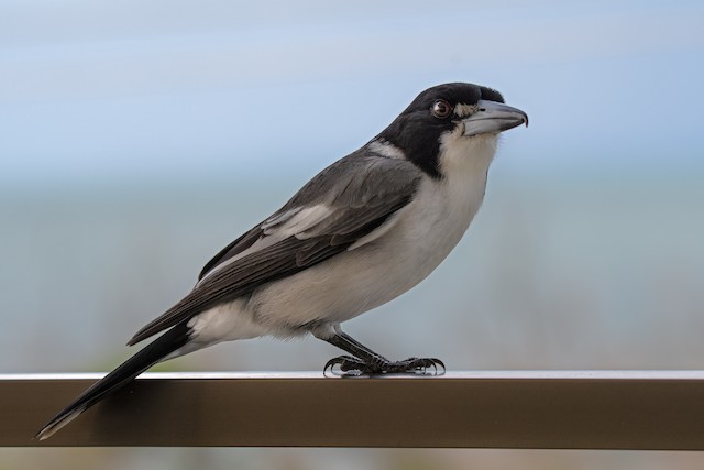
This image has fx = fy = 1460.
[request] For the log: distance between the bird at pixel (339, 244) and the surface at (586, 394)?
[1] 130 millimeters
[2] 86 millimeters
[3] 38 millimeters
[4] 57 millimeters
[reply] 1
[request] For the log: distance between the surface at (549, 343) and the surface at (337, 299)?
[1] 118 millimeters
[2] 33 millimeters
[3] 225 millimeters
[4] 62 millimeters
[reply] 3
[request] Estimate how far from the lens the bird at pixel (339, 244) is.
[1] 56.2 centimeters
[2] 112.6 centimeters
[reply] 1
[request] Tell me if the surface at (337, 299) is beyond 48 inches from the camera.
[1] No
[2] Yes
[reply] 1
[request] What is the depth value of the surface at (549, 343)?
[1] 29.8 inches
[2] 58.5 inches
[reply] 1
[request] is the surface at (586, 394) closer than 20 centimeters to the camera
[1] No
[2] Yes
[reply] 1
